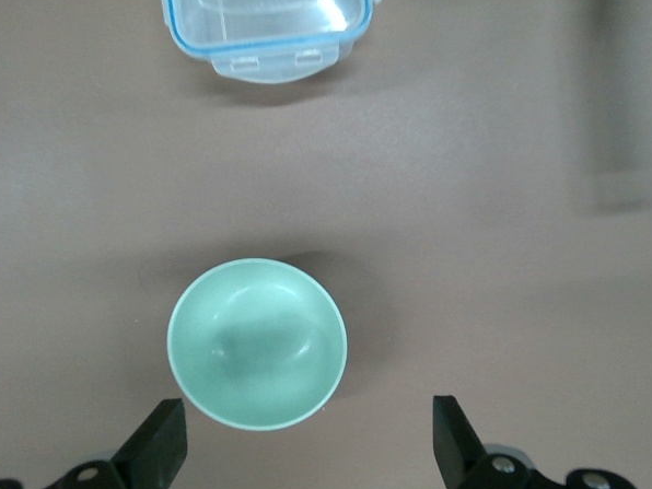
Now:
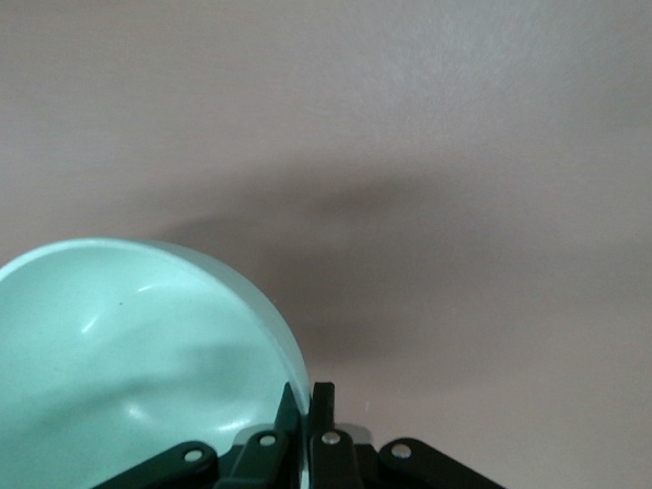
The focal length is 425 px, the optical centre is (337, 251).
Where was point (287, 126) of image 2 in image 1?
[287, 202]
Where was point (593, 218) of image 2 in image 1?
[480, 277]
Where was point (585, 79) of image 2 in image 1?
[474, 191]
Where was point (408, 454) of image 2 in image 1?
on the gripper
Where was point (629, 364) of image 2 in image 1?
[505, 379]
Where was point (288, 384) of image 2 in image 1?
on the gripper
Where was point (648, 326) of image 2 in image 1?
[516, 352]
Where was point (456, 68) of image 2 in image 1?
[398, 177]
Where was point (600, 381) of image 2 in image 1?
[487, 391]
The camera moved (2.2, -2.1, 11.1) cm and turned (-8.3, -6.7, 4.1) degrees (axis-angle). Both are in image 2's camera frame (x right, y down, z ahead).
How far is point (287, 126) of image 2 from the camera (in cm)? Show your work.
Same point in image 1: (287, 202)
Lens distortion: small
Without the rotation = (287, 202) rotated by (8.3, 6.7, -4.1) degrees = (331, 141)
Shift in x = 331 - 287 = 44 px
Pixels from centre = 331 - 337 = -6 px
Depth = (focal length * move right - pixels from centre * move ahead) / shift = (425 * 2.2 - (-6) * 11.1) / 44 = (935 - (-66.6)) / 44 = 1001.6 / 44 = 22.8 cm
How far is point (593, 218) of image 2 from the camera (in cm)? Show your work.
Same point in image 1: (480, 277)
Lens distortion: small
Without the rotation = (480, 277) rotated by (8.3, 6.7, -4.1) degrees = (538, 202)
Shift in x = 538 - 593 = -55 px
Pixels from centre = 538 - 337 = 201 px
Depth = (focal length * move right - pixels from centre * move ahead) / shift = (425 * 2.2 - 201 * 11.1) / (-55) = (935 - 2231.1) / (-55) = -1296.1 / (-55) = 23.6 cm
